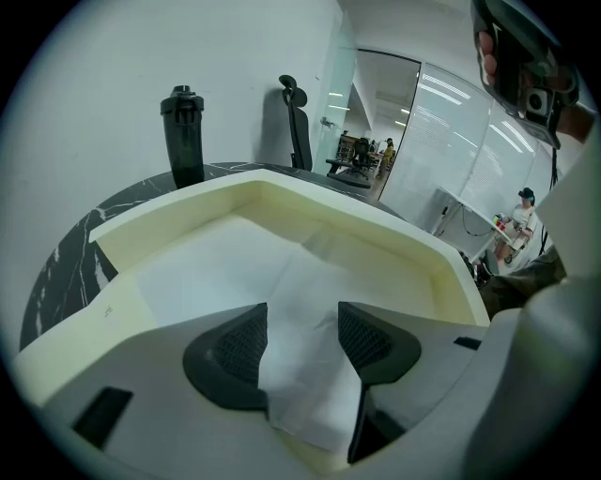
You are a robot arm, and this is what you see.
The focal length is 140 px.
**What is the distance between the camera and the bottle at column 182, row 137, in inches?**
7.6 inches

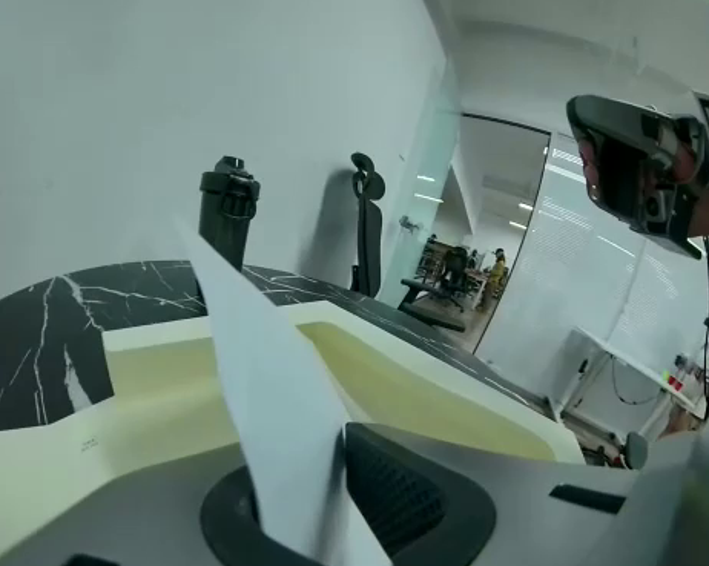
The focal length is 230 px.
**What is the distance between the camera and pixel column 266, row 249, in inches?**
33.4 inches

